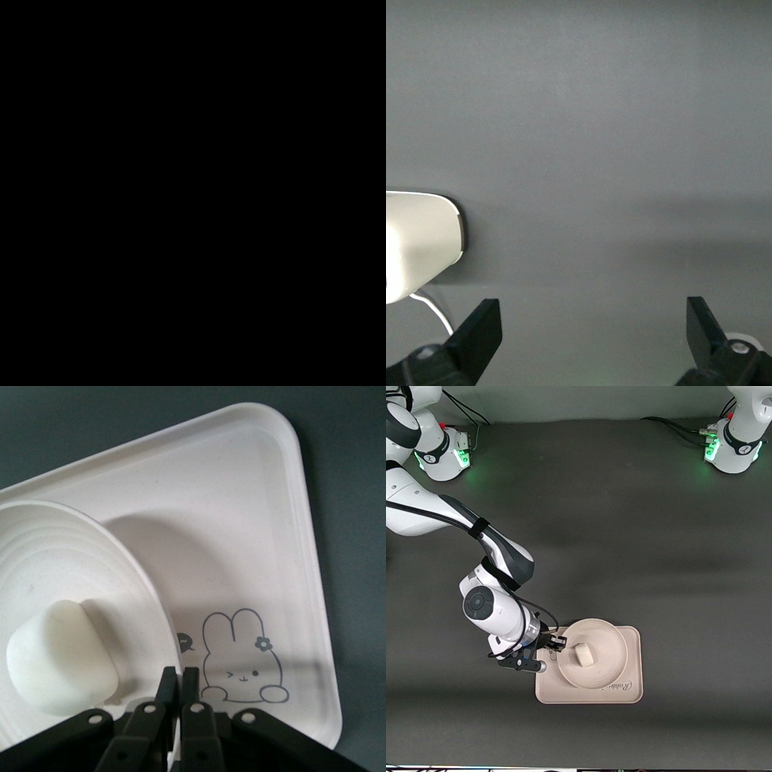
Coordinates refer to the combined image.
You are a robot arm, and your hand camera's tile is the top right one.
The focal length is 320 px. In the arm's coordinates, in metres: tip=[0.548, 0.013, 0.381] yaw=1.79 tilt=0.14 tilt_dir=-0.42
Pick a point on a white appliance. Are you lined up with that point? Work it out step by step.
White appliance: at (398, 244)
Going straight down, the gripper lands at: (627, 188)
Gap right in the image: about -0.300 m
Gap up in the image: about -0.045 m
Image right, in the arm's axes = (cos(yaw), sin(yaw)) = (cos(1.79), sin(1.79)) = (-0.217, 0.976)
Image up, in the arm's axes = (-sin(yaw), cos(yaw)) = (-0.976, -0.217)
Move = gap right * image right + gap up * image up = -0.300 * (-0.217, 0.976) + (-0.045) * (-0.976, -0.217) = (0.109, -0.283) m
New position = tip + move = (0.548, 0.013) + (0.109, -0.283) = (0.657, -0.270) m
Length of the move = sqrt(0.109^2 + (-0.283)^2) = 0.303 m
Lined up (within 0.02 m)? 0.303 >= 0.02, so no
